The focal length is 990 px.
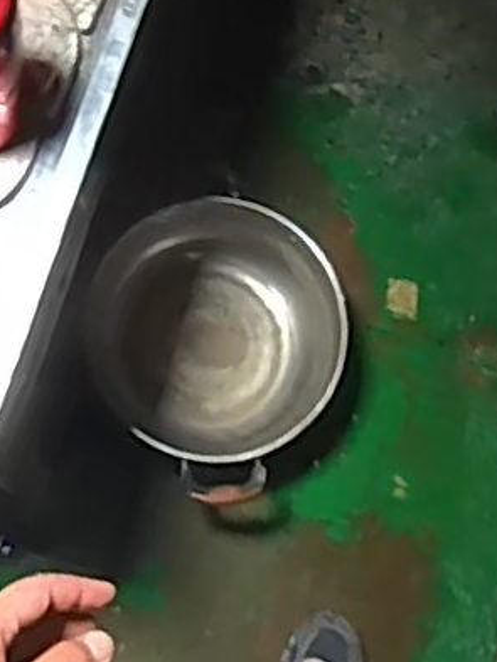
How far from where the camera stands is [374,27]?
1.648 m

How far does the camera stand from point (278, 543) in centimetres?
143.0

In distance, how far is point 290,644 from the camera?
137.7 cm

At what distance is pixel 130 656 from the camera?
1.381 m

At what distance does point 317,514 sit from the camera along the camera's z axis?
1.440 m

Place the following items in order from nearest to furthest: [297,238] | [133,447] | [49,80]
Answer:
[49,80] < [297,238] < [133,447]

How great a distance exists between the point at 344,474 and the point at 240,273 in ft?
1.045

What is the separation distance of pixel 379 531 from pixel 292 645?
0.190 m

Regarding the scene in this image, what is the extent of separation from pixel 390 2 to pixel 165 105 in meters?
0.438

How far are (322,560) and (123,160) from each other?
0.701 m

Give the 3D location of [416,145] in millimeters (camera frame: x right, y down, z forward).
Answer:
(270, -297, 1572)

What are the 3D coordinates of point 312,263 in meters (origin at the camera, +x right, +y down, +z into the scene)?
(0.083, -0.089, 1.294)

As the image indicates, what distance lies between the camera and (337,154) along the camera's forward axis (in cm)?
158.5

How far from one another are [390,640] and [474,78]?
0.856 metres

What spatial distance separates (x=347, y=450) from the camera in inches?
57.60

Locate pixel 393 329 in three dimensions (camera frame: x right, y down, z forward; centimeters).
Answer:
(21.3, -0.7, 149.6)

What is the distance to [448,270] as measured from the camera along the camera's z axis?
1518 millimetres

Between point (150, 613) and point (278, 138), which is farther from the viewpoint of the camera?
point (278, 138)

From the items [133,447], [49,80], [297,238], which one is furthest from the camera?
[133,447]

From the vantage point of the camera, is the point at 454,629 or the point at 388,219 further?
the point at 388,219

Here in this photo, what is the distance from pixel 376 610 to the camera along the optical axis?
140.7cm

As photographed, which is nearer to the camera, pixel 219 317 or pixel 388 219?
pixel 219 317

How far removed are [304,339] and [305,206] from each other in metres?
0.305
